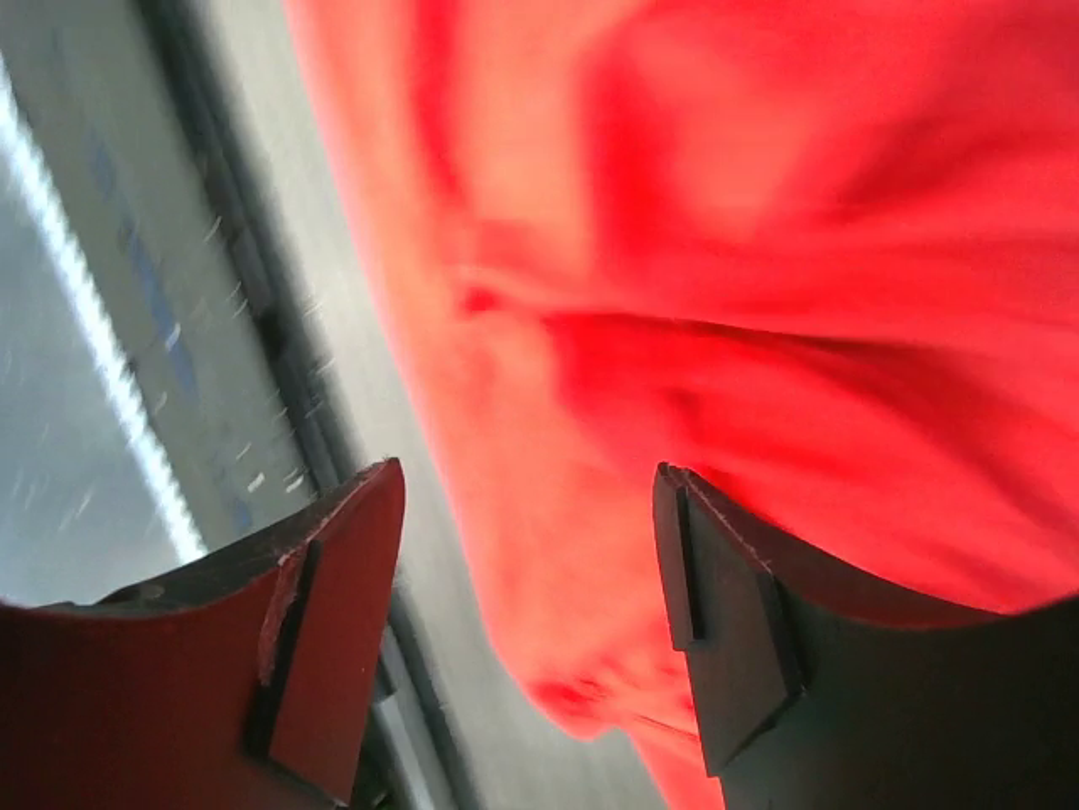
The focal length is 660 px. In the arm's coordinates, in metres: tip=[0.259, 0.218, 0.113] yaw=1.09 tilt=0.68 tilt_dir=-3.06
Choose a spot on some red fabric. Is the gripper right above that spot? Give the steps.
Red fabric: at (542, 178)
Where the gripper would land: (639, 382)
Error right in the image ≈ -0.037 m
Error up in the image ≈ 0.067 m
Image right, in the arm's axes = (cos(yaw), sin(yaw)) = (cos(1.09), sin(1.09)) = (0.462, 0.887)
Image up, in the arm's axes = (-sin(yaw), cos(yaw)) = (-0.887, 0.462)
Move = error right × image right + error up × image up = -0.037 × (0.462, 0.887) + 0.067 × (-0.887, 0.462) = (-0.077, -0.002) m
Goal = tip + move = (0.259, 0.218) + (-0.077, -0.002) = (0.182, 0.216) m
Length of the move = √((-0.077)² + (-0.002)²) = 0.077 m
Lined up (within 0.02 m)? 0.077 ≥ 0.02, so no
